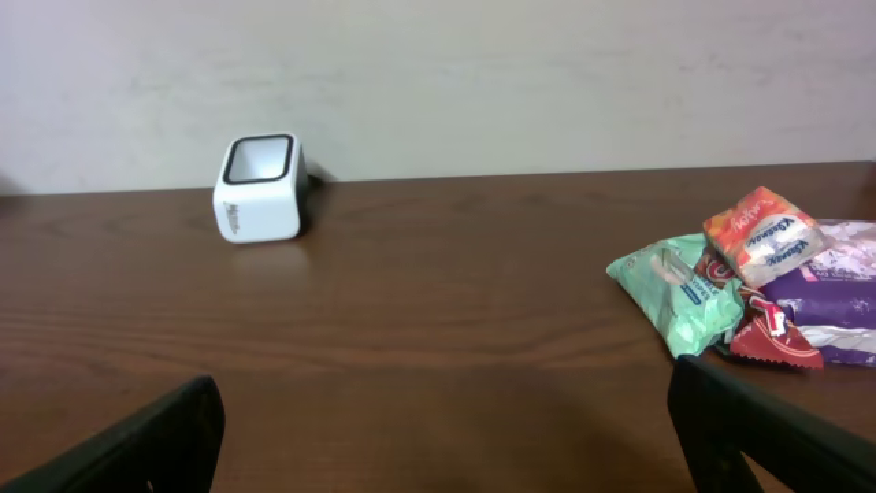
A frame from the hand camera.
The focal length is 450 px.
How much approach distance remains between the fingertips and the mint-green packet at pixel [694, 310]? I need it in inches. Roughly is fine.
Approx. 7 inches.

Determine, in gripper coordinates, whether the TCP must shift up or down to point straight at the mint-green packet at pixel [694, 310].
Down.

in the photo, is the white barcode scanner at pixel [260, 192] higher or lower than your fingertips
Higher.

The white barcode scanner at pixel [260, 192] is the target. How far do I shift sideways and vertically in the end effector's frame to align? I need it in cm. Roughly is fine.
18 centimeters to the left, 7 centimeters down.

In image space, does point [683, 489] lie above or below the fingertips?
Below.

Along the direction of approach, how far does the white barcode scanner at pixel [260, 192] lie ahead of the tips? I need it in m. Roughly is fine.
Approx. 0.37 meters.

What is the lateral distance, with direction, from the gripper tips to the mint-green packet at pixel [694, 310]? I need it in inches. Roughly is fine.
7 inches to the right.

